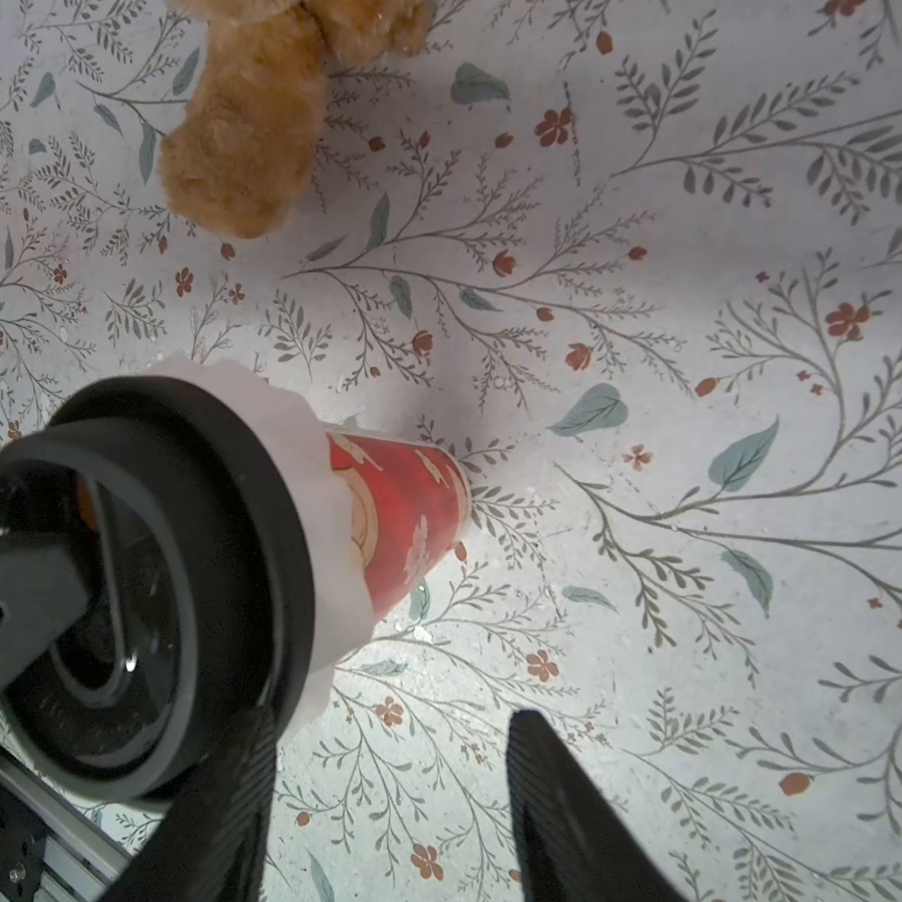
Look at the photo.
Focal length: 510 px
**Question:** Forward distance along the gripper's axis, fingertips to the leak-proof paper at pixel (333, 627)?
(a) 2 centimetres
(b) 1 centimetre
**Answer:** (a) 2 centimetres

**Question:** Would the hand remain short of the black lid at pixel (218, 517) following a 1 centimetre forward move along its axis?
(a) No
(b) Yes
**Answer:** (b) Yes

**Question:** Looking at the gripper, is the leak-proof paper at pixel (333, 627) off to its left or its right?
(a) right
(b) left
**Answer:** (b) left

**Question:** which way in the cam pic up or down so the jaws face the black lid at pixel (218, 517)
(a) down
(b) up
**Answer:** (b) up

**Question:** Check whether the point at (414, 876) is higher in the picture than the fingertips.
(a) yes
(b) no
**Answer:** (b) no

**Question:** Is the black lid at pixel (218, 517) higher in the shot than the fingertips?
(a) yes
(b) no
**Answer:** (a) yes

